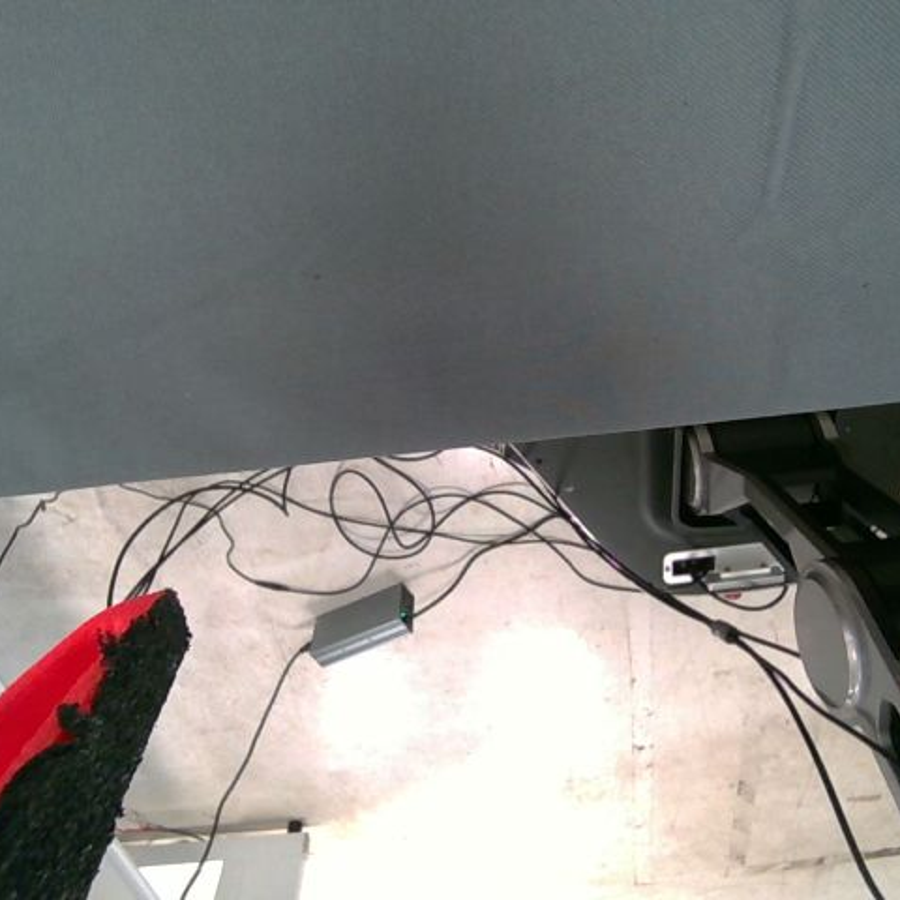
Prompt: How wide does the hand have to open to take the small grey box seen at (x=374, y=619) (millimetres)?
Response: 100 millimetres.

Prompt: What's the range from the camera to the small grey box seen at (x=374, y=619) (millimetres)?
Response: 1491 millimetres.

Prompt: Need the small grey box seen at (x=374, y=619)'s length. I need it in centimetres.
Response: 23.1 centimetres.

